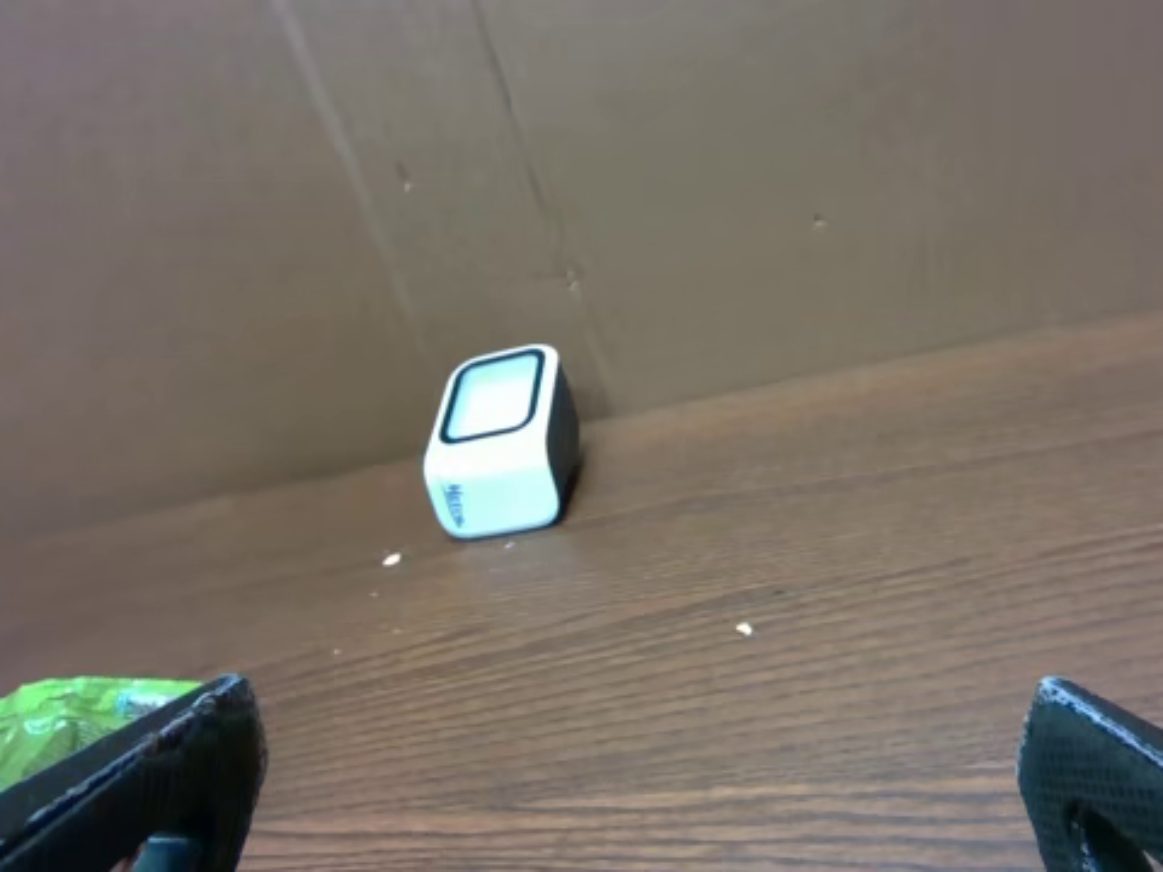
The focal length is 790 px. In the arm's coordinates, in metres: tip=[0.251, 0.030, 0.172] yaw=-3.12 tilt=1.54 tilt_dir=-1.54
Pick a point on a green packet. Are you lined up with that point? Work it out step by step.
Green packet: pixel (27, 727)
Where the gripper would land, going straight down: below the image
Offset right in the image: about -0.354 m
Offset up in the image: about 0.205 m
Image right, in the arm's axes = (cos(yaw), sin(yaw)) = (cos(-3.12), sin(-3.12)) = (-1.000, -0.022)
Image up, in the arm's axes = (-sin(yaw), cos(yaw)) = (0.022, -1.000)
Move = offset right * image right + offset up * image up = -0.354 * (-1.000, -0.022) + 0.205 * (0.022, -1.000) = (0.359, -0.197) m
Goal = tip + move = (0.251, 0.030) + (0.359, -0.197) = (0.610, -0.167) m
Length of the move = sqrt(0.359^2 + (-0.197)^2) = 0.409 m
Lined up (within 0.02 m)? 0.409 >= 0.02, so no
